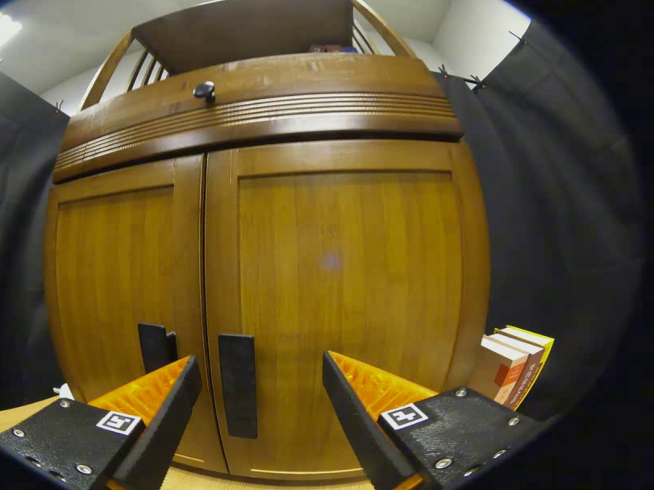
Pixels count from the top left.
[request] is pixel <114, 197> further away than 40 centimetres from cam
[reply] no
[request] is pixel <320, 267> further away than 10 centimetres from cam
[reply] yes
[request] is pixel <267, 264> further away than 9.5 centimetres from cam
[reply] yes
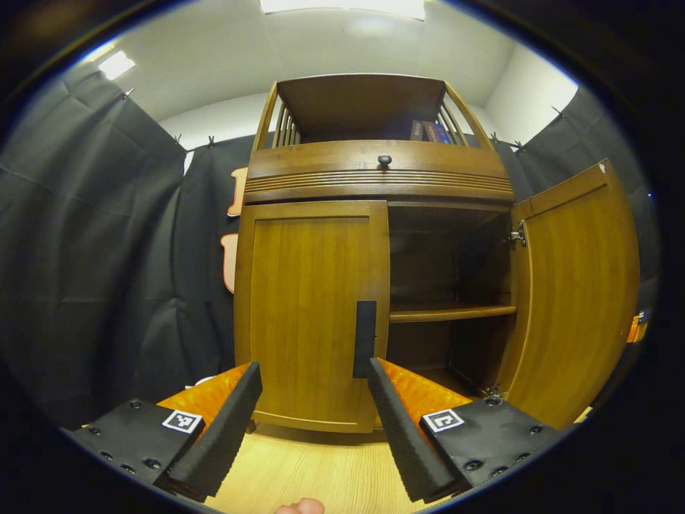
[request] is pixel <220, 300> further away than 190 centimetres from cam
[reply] no
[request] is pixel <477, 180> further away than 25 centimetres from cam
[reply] yes
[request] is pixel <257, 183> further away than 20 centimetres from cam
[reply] yes
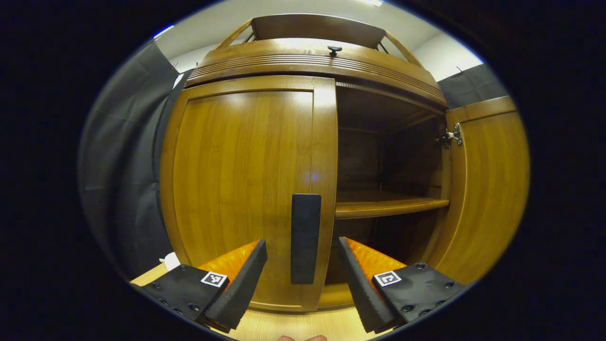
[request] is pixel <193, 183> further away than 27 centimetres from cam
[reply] no
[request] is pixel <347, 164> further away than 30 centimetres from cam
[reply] yes
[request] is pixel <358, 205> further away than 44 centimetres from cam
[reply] no
